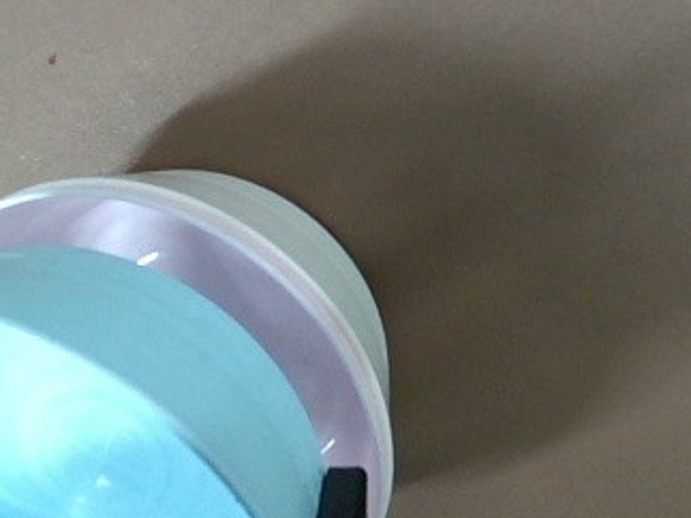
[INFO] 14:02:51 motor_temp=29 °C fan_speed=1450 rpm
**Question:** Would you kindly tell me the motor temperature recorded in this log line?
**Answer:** The recorded motor temperature is 29 °C.

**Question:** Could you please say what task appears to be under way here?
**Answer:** Possibly stacking or nesting dishes

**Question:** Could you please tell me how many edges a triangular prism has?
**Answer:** Nine edges

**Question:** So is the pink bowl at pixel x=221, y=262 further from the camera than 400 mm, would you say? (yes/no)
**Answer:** no

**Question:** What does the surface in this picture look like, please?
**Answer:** A plain brownish surface

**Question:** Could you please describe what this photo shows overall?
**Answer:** A light blue, rounded object sits over or inside a pale bowl with a pinkish-lavender interior, both cut off by the left and bottom edges. A small black tip shows at the bottom, and a broad, soft shadow spreads to the right.

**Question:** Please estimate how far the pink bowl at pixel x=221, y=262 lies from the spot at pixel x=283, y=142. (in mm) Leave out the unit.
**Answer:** 41

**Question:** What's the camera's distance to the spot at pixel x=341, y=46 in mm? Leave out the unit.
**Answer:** 187

